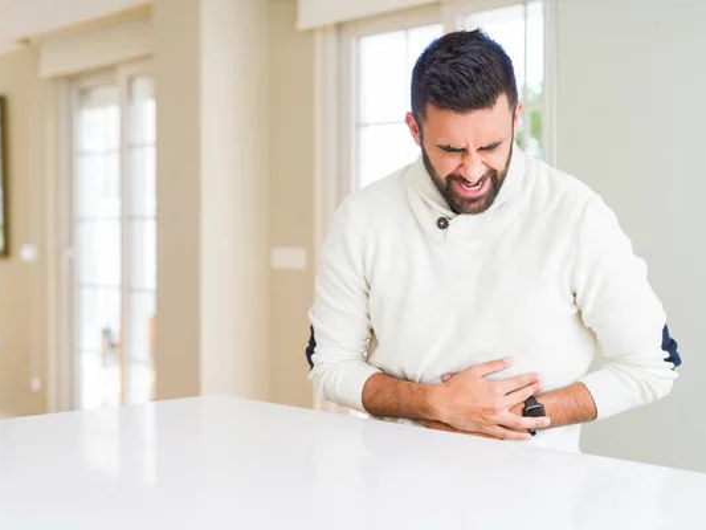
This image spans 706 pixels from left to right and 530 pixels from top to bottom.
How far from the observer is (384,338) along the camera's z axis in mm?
1770

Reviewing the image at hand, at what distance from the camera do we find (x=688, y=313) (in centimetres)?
290

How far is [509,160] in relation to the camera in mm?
1699

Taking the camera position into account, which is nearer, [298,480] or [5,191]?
[298,480]

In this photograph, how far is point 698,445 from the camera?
2.90m

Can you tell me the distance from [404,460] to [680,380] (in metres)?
2.09

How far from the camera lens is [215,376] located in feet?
14.0

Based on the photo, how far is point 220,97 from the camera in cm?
424

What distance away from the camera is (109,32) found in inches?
205

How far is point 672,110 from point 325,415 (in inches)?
78.7

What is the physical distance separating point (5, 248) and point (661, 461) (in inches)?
192

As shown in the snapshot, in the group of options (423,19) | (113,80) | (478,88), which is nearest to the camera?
(478,88)

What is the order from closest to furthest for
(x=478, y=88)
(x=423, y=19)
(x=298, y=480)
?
(x=298, y=480) → (x=478, y=88) → (x=423, y=19)

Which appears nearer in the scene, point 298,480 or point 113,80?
point 298,480

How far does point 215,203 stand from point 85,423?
291 centimetres

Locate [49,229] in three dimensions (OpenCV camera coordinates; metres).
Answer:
(-2.00, -0.23, 5.85)

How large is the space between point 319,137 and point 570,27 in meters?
1.39

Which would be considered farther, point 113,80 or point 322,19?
point 113,80

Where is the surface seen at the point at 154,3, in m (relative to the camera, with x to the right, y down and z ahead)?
(-1.01, -1.33, 4.48)

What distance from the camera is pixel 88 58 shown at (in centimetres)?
539

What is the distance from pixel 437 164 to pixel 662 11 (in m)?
1.64

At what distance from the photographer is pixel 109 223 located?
18.3 feet

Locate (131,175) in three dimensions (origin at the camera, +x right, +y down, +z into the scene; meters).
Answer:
(-1.33, -0.54, 5.32)
